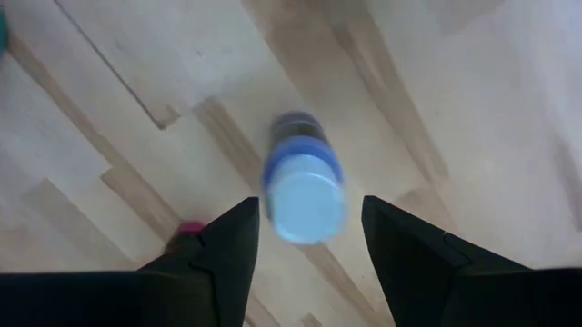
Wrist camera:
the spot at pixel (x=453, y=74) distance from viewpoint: 18.0 cm
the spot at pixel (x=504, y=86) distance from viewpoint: 18.3 cm
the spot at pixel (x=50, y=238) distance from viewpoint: 21.8 cm
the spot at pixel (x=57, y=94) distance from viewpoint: 18.3 cm
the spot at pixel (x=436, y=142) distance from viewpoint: 19.4 cm
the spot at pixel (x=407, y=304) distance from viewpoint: 7.5 cm
